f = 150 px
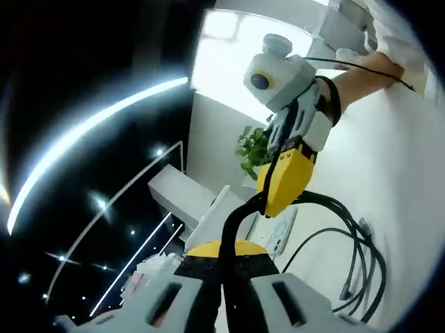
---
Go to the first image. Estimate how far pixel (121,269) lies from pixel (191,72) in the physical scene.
630.5 cm
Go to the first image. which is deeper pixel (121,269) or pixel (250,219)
pixel (121,269)
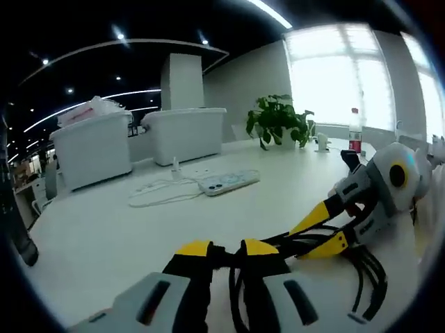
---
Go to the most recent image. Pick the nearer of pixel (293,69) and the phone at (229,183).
the phone at (229,183)
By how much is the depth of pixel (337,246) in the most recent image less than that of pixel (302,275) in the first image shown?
7.9 cm
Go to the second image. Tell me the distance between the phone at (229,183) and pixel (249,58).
339.8 cm
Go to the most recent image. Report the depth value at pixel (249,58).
257.4 cm
